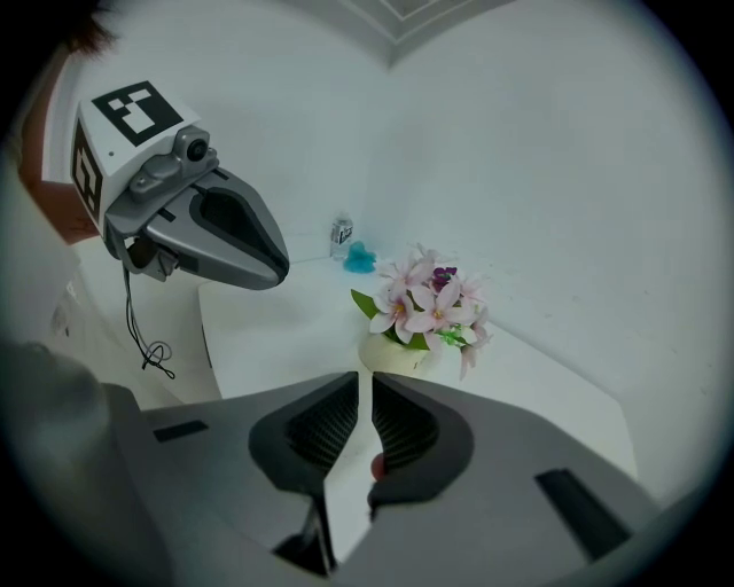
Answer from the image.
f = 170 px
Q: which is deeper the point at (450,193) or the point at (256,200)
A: point at (450,193)
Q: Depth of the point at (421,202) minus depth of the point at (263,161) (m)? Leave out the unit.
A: 0.16
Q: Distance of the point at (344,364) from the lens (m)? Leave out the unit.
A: 0.27
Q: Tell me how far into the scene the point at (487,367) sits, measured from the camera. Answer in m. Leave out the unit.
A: 0.30
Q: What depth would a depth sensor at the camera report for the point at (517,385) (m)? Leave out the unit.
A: 0.26
